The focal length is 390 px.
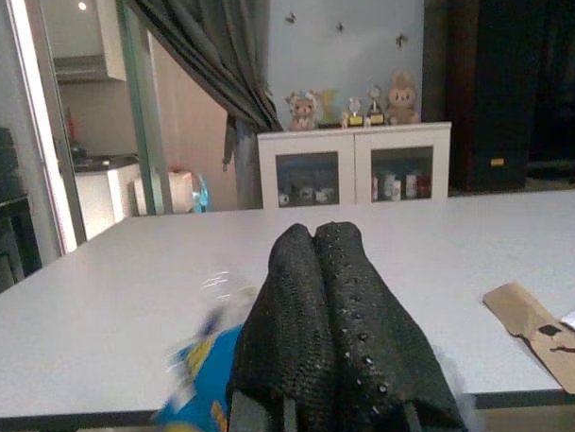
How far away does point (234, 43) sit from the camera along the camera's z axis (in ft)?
4.366

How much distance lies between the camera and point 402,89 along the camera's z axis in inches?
57.32

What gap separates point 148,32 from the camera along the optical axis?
1.339 m

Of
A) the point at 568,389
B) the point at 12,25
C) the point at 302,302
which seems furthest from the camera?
the point at 12,25

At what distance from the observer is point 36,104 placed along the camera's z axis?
1246mm

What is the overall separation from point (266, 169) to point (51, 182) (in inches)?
29.67

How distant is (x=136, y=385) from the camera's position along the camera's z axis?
329mm

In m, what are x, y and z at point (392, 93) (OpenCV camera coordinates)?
(0.402, -0.470, 1.461)

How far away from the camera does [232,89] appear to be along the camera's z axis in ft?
4.561

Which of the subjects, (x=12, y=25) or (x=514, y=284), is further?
(x=12, y=25)

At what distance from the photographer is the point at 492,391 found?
291mm

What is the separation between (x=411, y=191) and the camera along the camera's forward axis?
1382 mm

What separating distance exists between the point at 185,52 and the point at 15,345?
46.16 inches

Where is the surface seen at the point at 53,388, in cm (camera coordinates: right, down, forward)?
(-20.7, 15.3, 33.3)

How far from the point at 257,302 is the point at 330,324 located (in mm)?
18

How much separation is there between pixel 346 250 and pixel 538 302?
0.415 metres

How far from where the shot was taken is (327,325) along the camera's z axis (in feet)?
0.202

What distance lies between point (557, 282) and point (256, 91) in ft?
3.836

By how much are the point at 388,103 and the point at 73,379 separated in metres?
1.404

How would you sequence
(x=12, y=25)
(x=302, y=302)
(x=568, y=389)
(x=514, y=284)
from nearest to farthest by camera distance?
(x=302, y=302)
(x=568, y=389)
(x=514, y=284)
(x=12, y=25)

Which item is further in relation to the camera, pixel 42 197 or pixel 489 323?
pixel 42 197

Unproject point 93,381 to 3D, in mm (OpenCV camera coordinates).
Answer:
(-174, 148, 338)

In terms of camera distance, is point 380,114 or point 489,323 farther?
point 380,114
